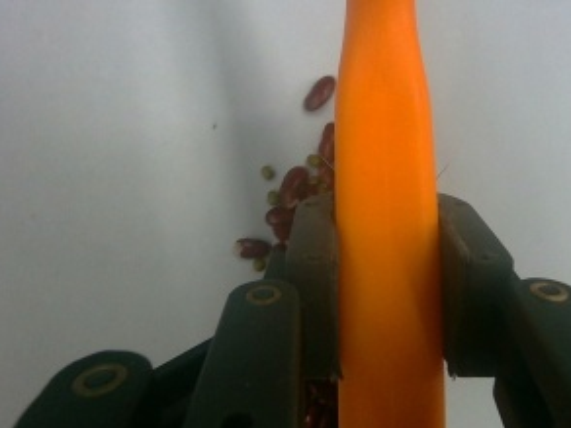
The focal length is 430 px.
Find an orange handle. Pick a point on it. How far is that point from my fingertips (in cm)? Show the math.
Where the fingertips would meet: at (382, 259), depth ≈ 11.2 cm
Orange handle: at (392, 385), depth ≈ 8.2 cm
Ahead = object depth − fingertip depth = 8.2 − 11.2 = -3.0 cm
Right of the fingertips ≈ -0.1 cm
Down from the fingertips ≈ 2.3 cm
Distance = √(ahead² + right² + down²) = √((-3.0)² + (-0.1)² + 2.3²) = 3.8 cm
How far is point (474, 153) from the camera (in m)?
0.181
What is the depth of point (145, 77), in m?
0.145
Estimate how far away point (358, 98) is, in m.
0.082
